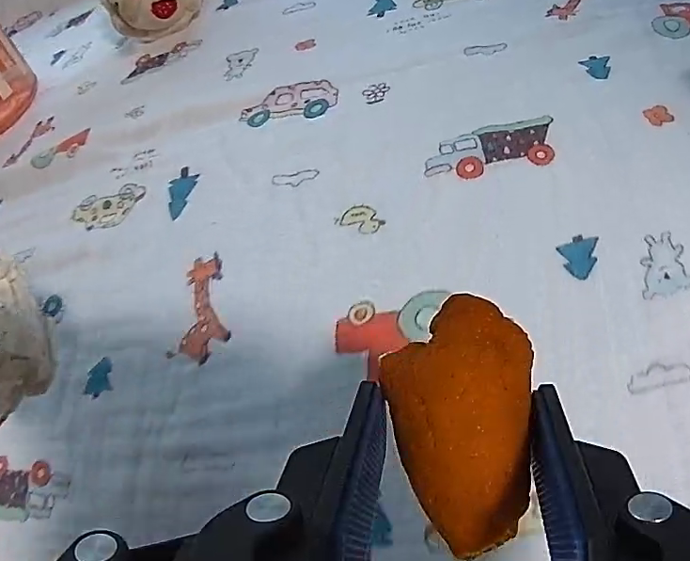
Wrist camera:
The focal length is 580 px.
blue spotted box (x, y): No blue spotted box visible
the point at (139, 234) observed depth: 272 mm
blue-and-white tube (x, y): Not in the image
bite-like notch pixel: (462, 424)
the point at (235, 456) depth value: 196 mm
